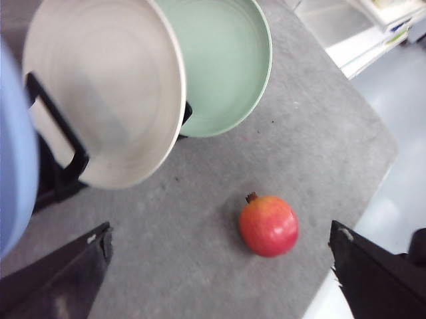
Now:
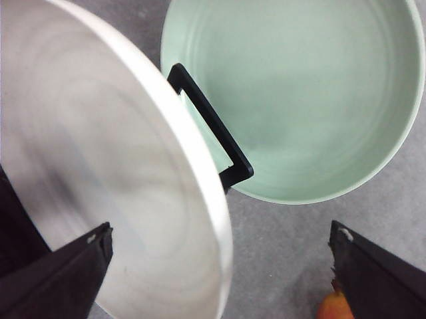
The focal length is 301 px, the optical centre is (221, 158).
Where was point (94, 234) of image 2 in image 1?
on the gripper
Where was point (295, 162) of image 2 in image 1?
[217, 110]
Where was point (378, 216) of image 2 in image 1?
[276, 172]
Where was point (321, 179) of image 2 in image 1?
[232, 116]
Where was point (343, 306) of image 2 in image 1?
[252, 203]
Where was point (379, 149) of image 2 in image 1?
[258, 89]
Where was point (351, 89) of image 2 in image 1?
[242, 61]
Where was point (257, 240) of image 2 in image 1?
[195, 176]
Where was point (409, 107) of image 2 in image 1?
[268, 63]
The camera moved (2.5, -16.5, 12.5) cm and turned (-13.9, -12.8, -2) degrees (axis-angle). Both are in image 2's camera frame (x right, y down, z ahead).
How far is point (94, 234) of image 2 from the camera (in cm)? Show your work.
In image 1: it moves with the camera, so can't triangulate
Depth ≈ 11.1 cm
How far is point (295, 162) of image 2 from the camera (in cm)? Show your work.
In image 1: (217, 110)
Lens distortion: small
Without the rotation = (217, 110) rotated by (13.9, 12.8, 2) degrees = (291, 29)
Shift in y = 29 - 162 = -133 px
Pixels from centre = 29 - 158 = -129 px
Depth = (focal length × move down - pixels from centre × move ahead) / shift = (301 × (-16.5) - (-129) × 12.5) / (-133) = (-4966.5 - (-1612.5)) / (-133) = -3354 / (-133) = 25.2 cm
